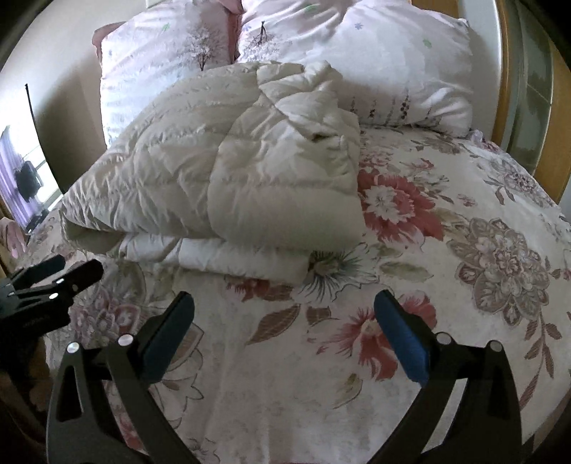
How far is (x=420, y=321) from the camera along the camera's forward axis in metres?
0.074

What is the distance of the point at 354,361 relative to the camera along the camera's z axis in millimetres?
101

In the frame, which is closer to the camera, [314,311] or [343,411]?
[343,411]

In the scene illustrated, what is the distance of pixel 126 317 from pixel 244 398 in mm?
112

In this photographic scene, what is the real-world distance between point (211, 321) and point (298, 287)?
6.2 cm

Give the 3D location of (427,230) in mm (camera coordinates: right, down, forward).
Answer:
(127, -3, 166)

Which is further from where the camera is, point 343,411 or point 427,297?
point 427,297

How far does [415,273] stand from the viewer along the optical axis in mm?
137

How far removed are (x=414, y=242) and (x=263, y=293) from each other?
4.97 inches

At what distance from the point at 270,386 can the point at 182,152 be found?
14.8 cm

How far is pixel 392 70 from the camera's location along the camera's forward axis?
0.265 metres

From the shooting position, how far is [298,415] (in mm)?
82

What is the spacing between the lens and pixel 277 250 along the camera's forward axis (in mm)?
130

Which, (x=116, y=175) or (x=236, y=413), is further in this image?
(x=116, y=175)

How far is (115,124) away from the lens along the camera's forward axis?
1.215ft

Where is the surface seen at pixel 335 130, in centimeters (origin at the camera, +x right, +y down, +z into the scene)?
(3.6, -7.2, 14.0)

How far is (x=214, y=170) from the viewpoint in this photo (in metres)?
0.118

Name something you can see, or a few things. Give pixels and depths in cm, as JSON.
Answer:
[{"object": "floral bedspread", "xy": [393, 375], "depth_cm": 9.1}, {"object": "folded cream puffer coat", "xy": [228, 171], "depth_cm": 11.5}]
